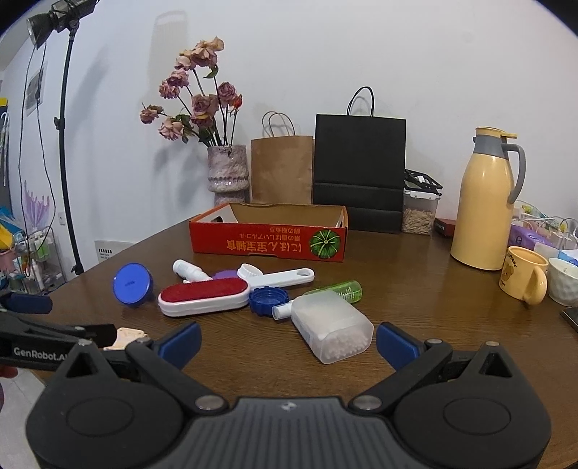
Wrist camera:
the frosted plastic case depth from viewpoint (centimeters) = 25.4
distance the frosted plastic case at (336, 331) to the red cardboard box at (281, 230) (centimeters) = 29.1
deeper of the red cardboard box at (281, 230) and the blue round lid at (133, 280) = red cardboard box
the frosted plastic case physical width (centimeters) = 6.5
